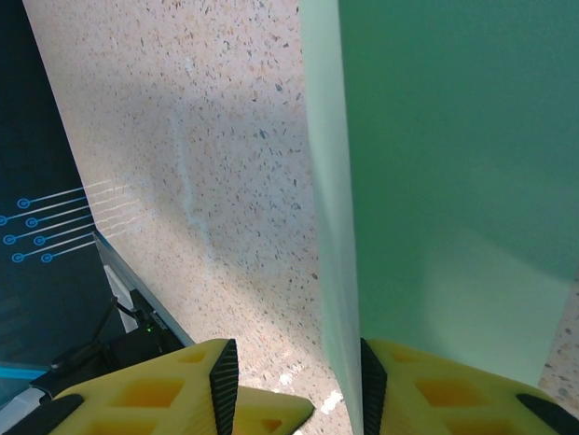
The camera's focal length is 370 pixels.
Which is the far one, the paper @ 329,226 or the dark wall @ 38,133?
the dark wall
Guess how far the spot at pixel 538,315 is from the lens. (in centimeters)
10.4 centimeters
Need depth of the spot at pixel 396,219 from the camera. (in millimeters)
131 millimeters
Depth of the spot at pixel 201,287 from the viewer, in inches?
12.6 inches
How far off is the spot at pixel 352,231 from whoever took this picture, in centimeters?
15.0 centimeters
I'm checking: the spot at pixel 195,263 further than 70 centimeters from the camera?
no
